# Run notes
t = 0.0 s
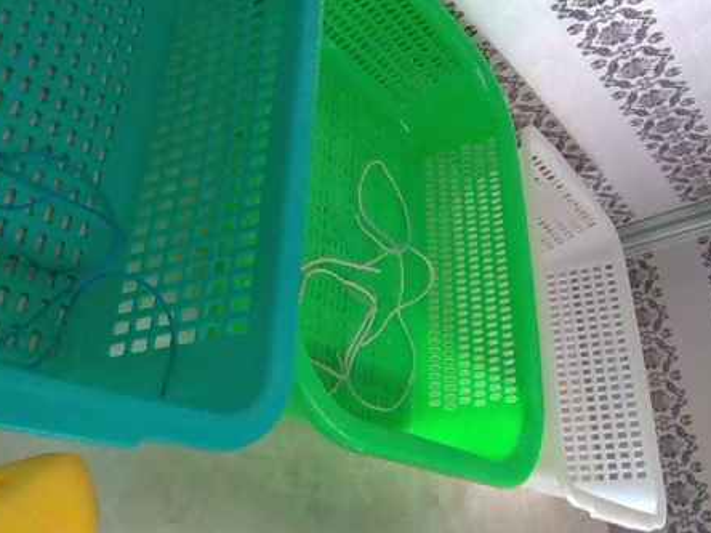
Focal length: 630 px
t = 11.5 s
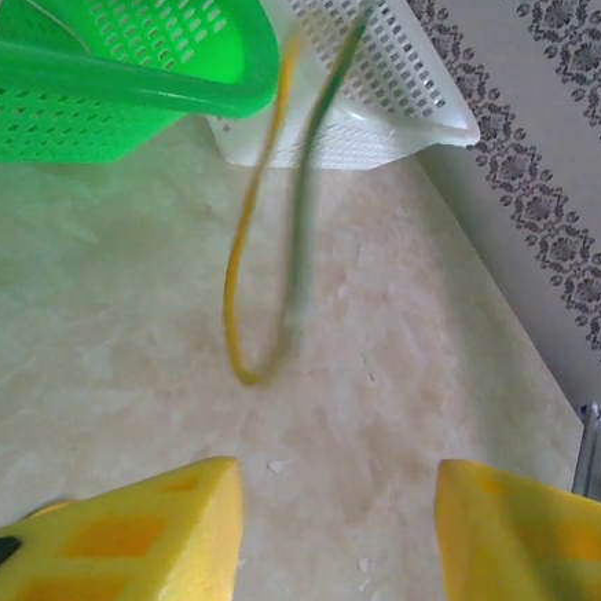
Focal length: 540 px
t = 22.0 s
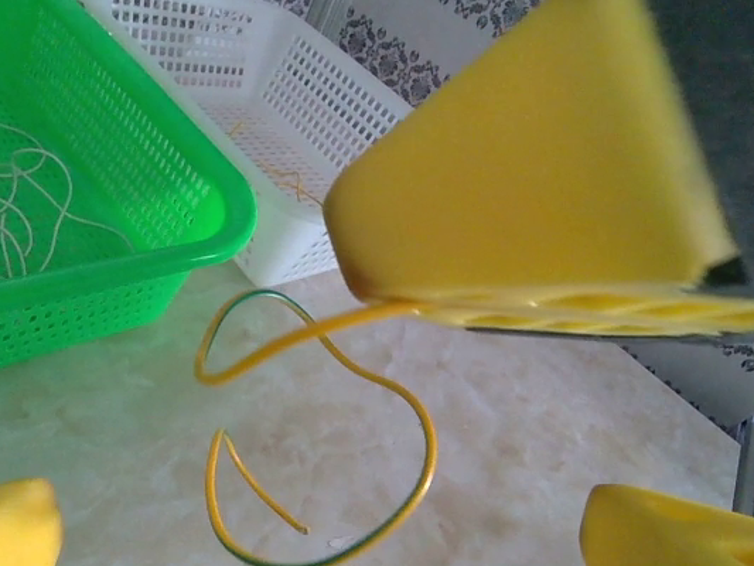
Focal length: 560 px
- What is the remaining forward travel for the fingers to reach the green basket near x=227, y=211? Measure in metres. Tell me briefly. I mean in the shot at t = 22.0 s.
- Around 0.256 m forward.
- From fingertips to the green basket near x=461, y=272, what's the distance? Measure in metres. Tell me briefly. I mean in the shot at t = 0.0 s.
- Approximately 0.441 m.
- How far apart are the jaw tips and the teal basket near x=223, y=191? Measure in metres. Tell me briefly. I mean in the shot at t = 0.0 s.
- 0.235 m.
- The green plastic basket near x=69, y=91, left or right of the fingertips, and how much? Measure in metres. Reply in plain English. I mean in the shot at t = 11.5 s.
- For the green plastic basket near x=69, y=91: 0.082 m to the left.
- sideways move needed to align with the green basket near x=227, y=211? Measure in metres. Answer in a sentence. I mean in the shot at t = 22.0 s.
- My estimate is 0.056 m to the left.
